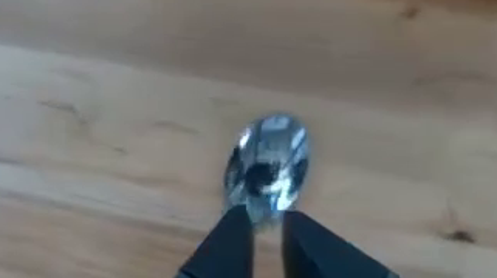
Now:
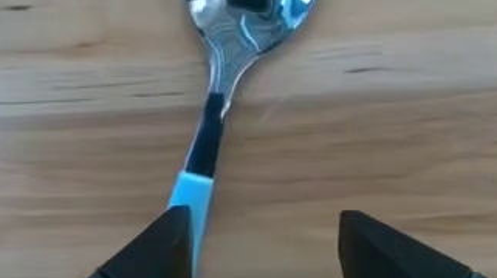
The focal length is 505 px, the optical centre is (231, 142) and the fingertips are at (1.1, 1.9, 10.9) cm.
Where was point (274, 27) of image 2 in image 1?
[267, 209]
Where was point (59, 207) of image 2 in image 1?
[105, 272]
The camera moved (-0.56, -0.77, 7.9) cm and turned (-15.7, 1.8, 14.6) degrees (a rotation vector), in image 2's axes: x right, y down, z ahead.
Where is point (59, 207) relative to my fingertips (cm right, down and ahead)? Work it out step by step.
Match in image 1: (105, 272)
Lens distortion: small
Without the rotation = (105, 272) rotated by (15.7, -1.8, -14.6) degrees = (112, 161)
Shift in x = 112 - 59 = 53 px
Pixels from centre = 112 - 231 = -119 px
Depth = (focal length * move right - pixels from centre * move ahead) / shift = (505 * (-0.56) - (-119) * 7.9) / 53 = (-282.8 - (-940.1)) / 53 = 657.3 / 53 = 12.4 cm
Right of the camera = (x - centre x) * depth / focal length = (59 - 231) * 12.4 / 505 = -4.2 cm
Down from the camera = (y - centre y) * depth / focal length = (207 - 142) * 12.4 / 505 = 1.6 cm
Offset = (right, down, depth) - fingertips = (-4.2, 1.6, 12.4) - (1.1, 1.9, 10.9) = (-5.3, -0.3, 1.5) cm
Between the fingers? no
